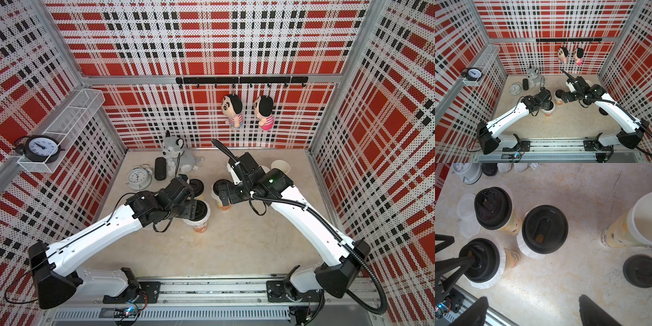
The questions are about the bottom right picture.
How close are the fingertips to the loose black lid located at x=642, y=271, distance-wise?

The loose black lid located at x=642, y=271 is 0.367 meters away.

